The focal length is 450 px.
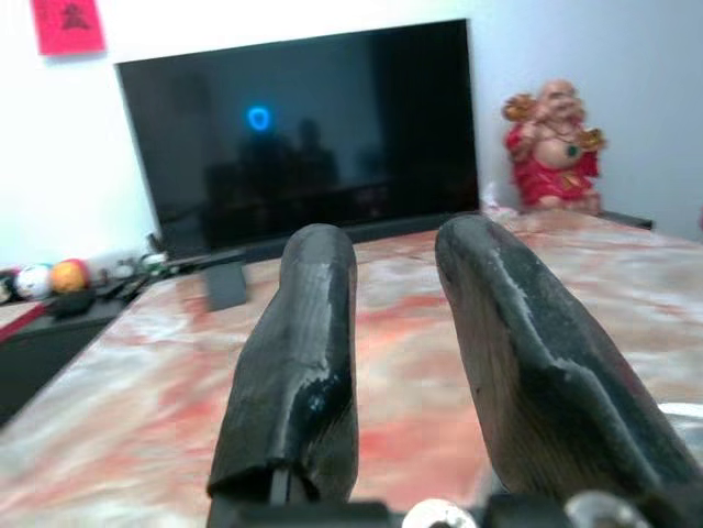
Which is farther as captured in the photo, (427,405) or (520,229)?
(520,229)

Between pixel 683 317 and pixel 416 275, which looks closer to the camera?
pixel 683 317

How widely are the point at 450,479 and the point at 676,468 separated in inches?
10.27

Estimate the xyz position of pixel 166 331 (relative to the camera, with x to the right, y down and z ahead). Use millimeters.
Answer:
(-257, 102, 629)

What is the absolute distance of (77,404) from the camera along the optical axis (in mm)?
472

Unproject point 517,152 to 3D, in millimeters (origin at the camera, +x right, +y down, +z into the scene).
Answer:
(577, -363, 1457)

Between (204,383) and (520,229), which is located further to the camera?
(520,229)

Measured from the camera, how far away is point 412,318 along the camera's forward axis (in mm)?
535

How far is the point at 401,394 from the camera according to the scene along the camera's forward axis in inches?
15.28

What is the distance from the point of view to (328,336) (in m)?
0.063

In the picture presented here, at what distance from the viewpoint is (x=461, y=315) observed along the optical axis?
0.093 m

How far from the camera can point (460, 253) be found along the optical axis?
0.087m

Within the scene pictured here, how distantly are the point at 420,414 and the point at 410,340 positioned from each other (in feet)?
0.426

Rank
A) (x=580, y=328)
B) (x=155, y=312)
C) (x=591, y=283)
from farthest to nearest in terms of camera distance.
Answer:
(x=155, y=312) > (x=591, y=283) > (x=580, y=328)

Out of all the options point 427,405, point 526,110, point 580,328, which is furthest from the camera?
point 526,110

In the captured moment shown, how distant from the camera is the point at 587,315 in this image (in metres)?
0.068

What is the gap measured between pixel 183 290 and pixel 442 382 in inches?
22.58

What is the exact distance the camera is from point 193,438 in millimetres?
377

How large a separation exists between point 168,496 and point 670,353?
42.7 centimetres

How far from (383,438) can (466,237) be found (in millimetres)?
287

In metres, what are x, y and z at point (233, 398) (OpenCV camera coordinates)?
(-0.017, 0.021, 0.068)

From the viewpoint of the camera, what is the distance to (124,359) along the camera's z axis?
22.13 inches

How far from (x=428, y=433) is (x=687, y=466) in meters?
0.296
